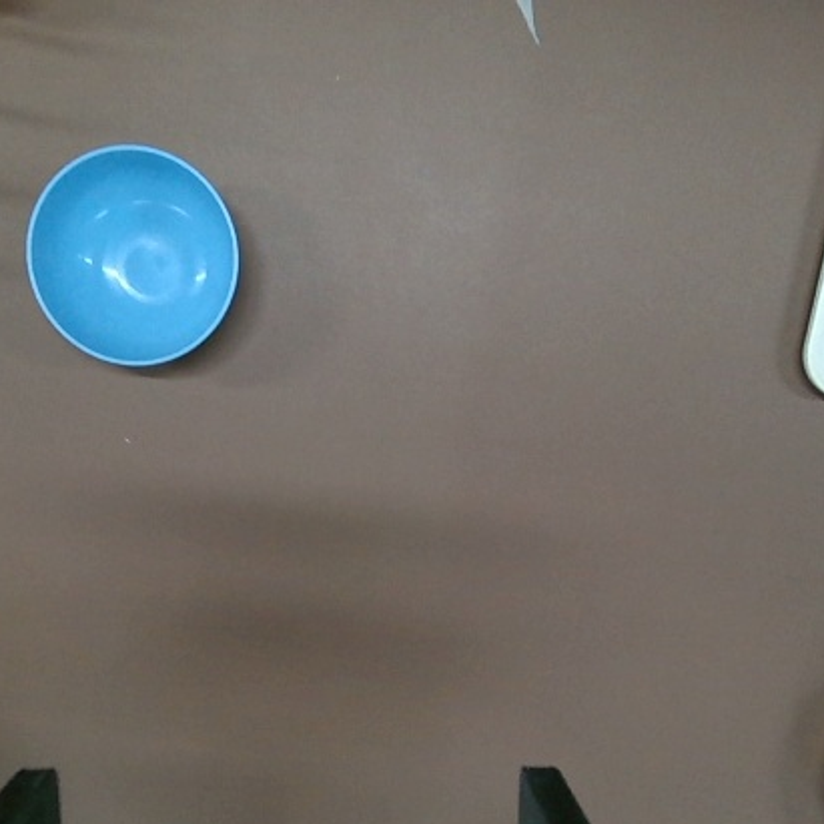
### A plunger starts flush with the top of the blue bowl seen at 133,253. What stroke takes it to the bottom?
Around 3.8 centimetres

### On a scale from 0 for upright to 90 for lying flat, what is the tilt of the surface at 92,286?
Around 57°

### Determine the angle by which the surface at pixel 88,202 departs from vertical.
Around 42°

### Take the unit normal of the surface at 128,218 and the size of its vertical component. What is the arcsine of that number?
Around 68°

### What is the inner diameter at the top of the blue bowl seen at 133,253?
Around 12.2 centimetres

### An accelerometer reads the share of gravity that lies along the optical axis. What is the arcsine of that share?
Around 84°

